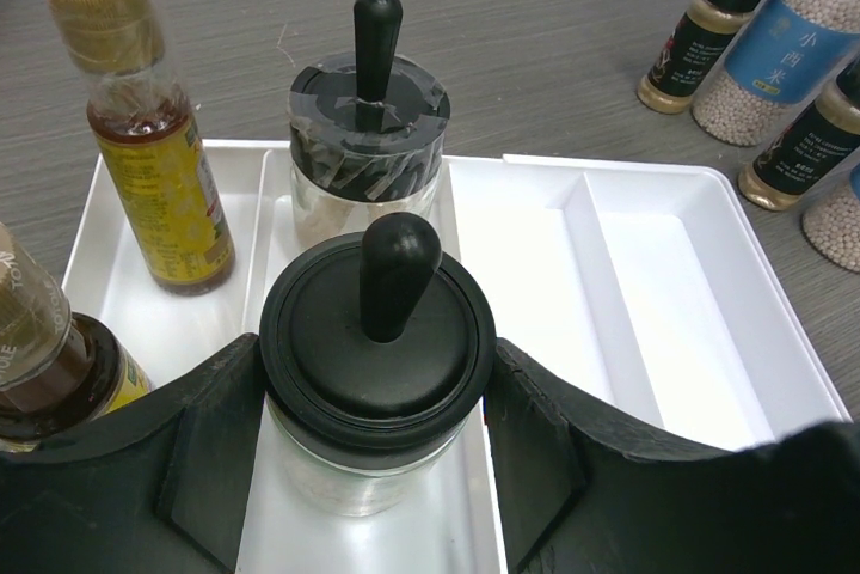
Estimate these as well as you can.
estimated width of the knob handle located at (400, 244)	0.015 m.
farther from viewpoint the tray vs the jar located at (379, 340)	The tray.
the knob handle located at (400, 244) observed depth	0.098 m.
